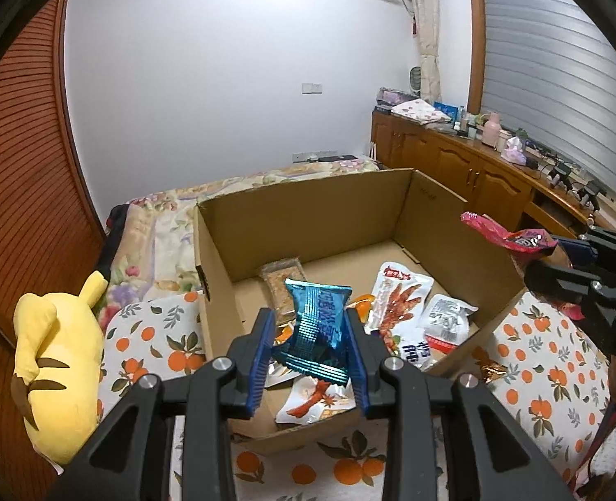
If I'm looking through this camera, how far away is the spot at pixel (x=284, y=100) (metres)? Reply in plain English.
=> The spot at pixel (x=284, y=100) sits about 1.73 metres away.
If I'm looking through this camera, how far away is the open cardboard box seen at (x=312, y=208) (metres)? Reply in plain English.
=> The open cardboard box seen at (x=312, y=208) sits about 0.31 metres away.
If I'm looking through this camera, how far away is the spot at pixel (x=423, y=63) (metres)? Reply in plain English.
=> The spot at pixel (x=423, y=63) sits about 1.46 metres away.
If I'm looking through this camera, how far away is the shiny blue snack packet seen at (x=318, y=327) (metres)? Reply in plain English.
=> The shiny blue snack packet seen at (x=318, y=327) sits about 0.11 metres away.
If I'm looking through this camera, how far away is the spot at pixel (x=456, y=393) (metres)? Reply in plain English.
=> The spot at pixel (x=456, y=393) sits about 0.06 metres away.
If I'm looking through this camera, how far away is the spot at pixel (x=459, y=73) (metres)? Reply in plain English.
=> The spot at pixel (x=459, y=73) sits about 1.34 metres away.
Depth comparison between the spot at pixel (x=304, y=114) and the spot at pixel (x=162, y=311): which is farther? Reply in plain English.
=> That's the spot at pixel (x=304, y=114).
